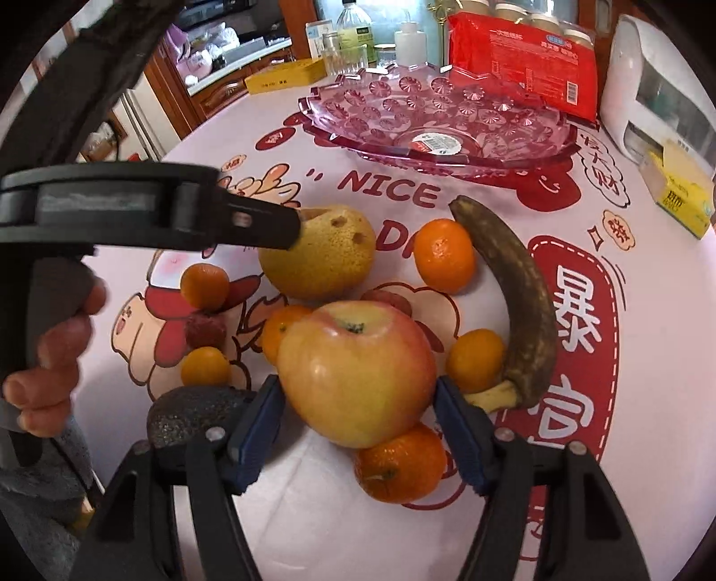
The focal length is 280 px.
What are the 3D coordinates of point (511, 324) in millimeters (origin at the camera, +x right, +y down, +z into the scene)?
(86, 10, 138)

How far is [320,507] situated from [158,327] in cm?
20.2

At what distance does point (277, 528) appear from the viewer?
4.79 inches

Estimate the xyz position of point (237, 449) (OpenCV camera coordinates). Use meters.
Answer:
(-0.035, 0.041, 0.066)

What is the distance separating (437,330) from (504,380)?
61 mm

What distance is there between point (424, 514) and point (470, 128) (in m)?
0.381

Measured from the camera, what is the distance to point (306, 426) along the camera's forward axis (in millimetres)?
151

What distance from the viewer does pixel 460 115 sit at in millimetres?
269

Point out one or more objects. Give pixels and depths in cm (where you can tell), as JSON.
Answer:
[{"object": "apple", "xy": [358, 373], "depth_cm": 9.4}, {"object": "banana", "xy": [515, 304], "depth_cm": 14.0}, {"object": "pink glass bowl", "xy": [358, 103]}]

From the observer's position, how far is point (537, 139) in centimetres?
19.5

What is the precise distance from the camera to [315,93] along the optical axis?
22.4 cm

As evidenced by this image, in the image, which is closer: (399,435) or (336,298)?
(399,435)

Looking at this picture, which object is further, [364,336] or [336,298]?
[336,298]

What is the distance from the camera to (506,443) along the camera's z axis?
0.068m

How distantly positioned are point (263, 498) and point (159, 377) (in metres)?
0.131

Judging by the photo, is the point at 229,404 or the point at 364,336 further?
the point at 229,404

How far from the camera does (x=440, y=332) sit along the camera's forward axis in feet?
0.542

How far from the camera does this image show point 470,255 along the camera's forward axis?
148mm
